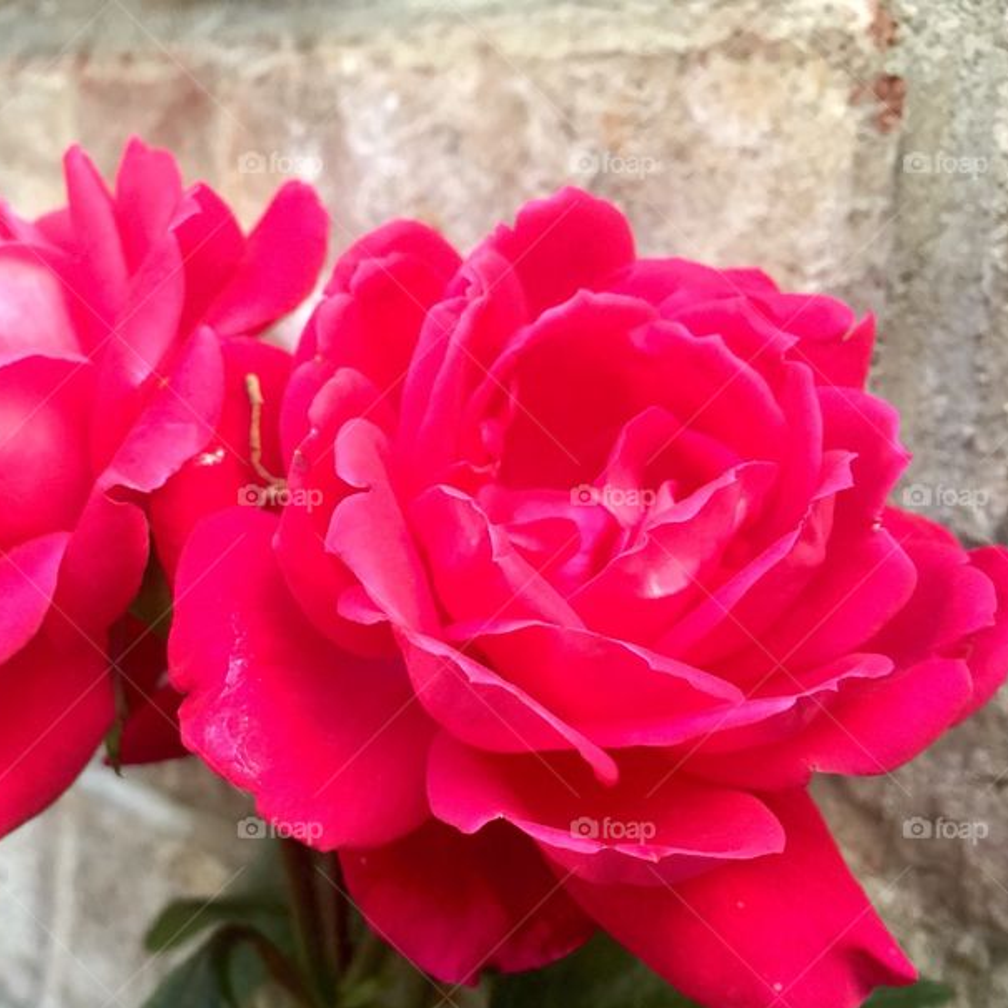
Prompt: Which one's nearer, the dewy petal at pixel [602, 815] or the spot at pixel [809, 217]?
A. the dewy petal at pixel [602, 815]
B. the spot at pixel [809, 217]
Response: A. the dewy petal at pixel [602, 815]

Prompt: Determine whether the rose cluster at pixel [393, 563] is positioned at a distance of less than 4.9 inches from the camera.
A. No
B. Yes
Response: A. No

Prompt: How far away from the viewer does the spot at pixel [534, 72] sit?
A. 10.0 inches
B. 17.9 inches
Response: A. 10.0 inches

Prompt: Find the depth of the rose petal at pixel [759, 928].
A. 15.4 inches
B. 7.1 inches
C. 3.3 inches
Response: B. 7.1 inches

